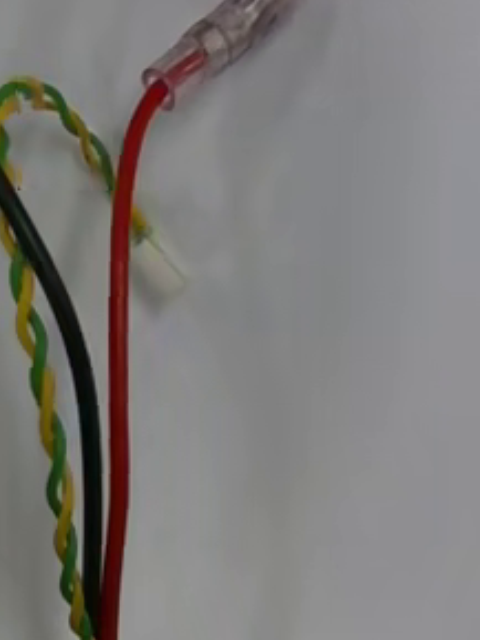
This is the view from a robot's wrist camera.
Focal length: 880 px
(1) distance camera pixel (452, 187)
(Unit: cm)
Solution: 11.7
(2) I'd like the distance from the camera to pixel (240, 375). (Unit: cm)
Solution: 11.8
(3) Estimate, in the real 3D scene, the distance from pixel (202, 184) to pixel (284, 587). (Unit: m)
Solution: 0.058
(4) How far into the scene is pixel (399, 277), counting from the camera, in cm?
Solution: 11.9
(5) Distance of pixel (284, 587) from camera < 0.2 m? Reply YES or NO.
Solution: YES
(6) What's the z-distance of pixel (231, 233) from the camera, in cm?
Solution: 11.4
